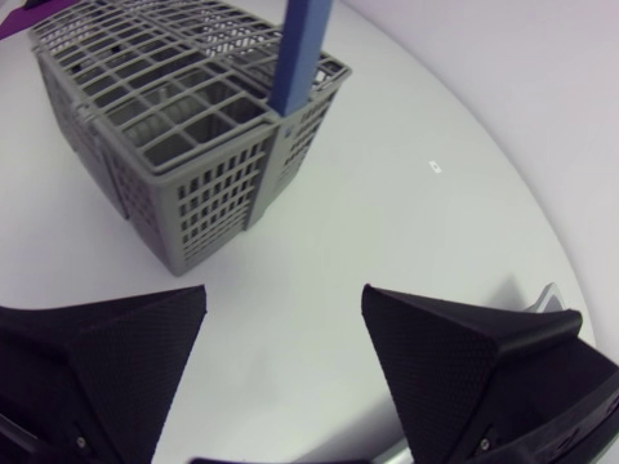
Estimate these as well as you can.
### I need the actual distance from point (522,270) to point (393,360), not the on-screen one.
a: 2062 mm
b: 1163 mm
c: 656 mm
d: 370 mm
d

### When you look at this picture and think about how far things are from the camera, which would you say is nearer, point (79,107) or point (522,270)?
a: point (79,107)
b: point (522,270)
a

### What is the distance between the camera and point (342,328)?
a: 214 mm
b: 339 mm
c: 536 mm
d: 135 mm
a

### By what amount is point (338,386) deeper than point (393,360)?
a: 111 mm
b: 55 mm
a

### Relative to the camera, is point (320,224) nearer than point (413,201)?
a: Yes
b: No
a

